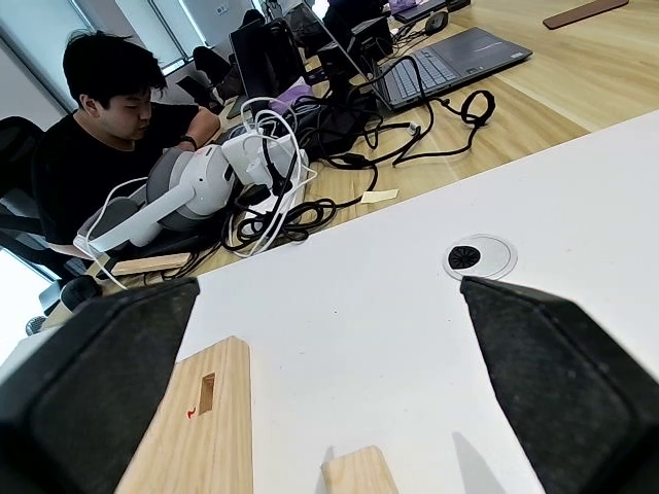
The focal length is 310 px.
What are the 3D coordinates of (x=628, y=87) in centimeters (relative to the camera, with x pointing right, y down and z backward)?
(36.2, -21.6, -36.9)

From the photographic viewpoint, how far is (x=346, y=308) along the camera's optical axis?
0.297 metres

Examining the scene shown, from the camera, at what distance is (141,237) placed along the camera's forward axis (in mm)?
538

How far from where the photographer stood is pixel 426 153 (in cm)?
42.6

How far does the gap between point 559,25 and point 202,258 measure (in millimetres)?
786

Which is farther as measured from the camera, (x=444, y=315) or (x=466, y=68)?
(x=466, y=68)

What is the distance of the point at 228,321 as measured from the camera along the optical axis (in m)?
0.356

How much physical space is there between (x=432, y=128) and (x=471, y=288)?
480 millimetres

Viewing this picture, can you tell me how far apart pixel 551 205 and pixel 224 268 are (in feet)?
1.263

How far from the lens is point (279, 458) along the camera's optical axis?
222 mm

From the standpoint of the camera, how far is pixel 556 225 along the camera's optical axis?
0.874 feet

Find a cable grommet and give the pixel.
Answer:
(479, 255)

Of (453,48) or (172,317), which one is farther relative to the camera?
(453,48)

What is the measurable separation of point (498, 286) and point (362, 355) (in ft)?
0.612

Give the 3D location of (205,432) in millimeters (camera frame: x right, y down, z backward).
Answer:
(-91, 122, -231)

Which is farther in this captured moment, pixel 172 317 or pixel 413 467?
pixel 413 467

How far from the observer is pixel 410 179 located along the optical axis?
0.420m

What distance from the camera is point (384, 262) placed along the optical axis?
0.319 metres
